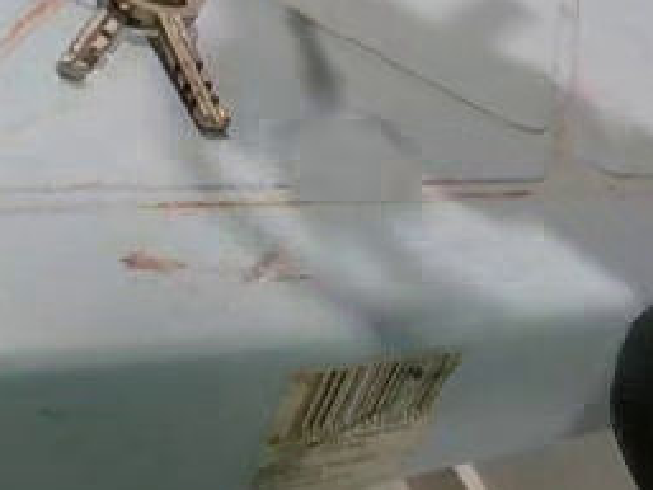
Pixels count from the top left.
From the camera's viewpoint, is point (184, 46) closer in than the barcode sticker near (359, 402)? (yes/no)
No

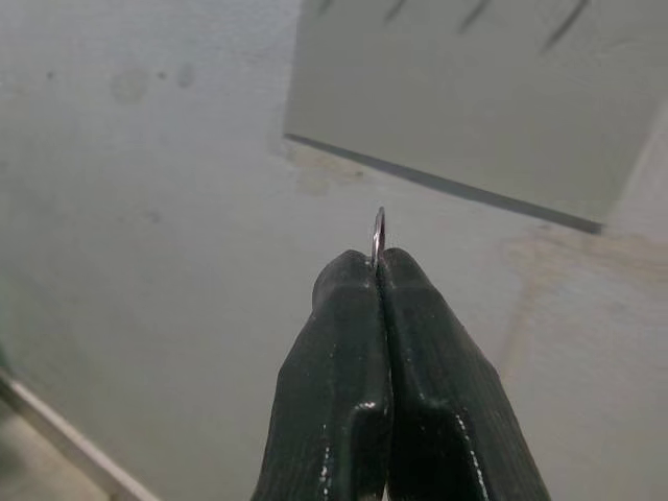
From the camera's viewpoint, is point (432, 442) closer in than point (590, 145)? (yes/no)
Yes

